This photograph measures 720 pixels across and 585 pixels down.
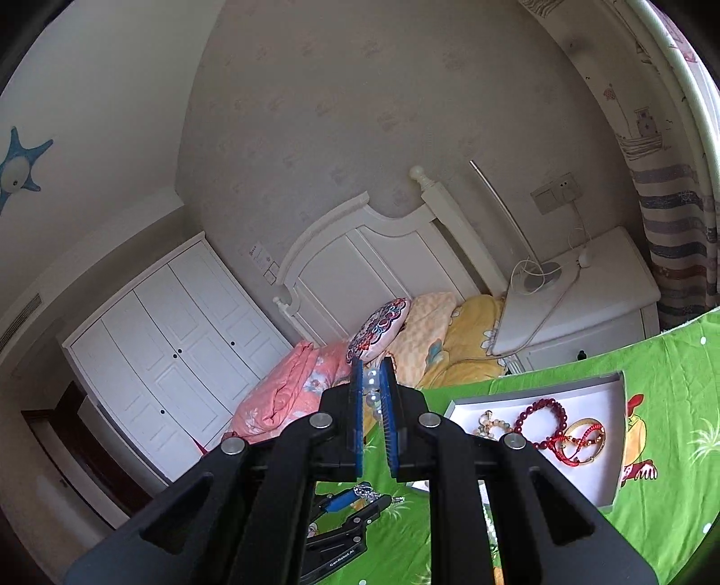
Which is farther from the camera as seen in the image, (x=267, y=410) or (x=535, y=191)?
(x=267, y=410)

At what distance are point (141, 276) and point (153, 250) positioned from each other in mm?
518

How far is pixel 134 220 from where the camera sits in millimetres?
1854

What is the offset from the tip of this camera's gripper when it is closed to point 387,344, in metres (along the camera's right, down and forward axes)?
(0.094, 0.142, 0.936)

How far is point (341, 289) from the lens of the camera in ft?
5.041

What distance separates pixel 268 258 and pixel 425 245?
3.947 feet

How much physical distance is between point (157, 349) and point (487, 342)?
228.3 centimetres

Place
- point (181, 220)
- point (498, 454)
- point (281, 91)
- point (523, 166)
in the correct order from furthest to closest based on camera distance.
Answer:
point (181, 220) → point (281, 91) → point (523, 166) → point (498, 454)

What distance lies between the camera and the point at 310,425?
0.250 feet

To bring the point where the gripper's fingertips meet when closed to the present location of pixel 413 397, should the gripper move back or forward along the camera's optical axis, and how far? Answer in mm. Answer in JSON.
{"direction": "back", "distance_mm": 38}

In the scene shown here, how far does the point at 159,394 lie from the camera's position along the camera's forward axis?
167.2 centimetres

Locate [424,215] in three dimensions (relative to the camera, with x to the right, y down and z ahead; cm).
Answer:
(23.4, -31.6, 100.9)

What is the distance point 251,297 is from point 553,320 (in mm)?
2327

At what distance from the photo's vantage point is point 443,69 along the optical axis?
2.154 feet

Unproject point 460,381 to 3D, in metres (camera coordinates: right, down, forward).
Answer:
(0.289, 0.248, 0.762)

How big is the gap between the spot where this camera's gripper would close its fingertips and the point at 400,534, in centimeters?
33.7

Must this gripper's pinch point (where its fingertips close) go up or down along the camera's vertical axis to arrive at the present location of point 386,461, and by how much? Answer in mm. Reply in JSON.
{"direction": "down", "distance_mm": 264}

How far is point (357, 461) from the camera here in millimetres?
68

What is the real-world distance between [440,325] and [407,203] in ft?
1.646

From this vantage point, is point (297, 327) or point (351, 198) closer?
point (351, 198)

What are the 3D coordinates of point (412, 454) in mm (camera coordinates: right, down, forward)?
(14, 44, 68)

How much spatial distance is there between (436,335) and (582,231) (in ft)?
2.187

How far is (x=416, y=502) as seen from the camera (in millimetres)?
321

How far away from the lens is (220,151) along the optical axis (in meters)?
1.488

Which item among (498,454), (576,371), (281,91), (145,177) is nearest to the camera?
(498,454)

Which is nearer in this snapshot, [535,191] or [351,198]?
[535,191]

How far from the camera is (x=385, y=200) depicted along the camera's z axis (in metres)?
1.110
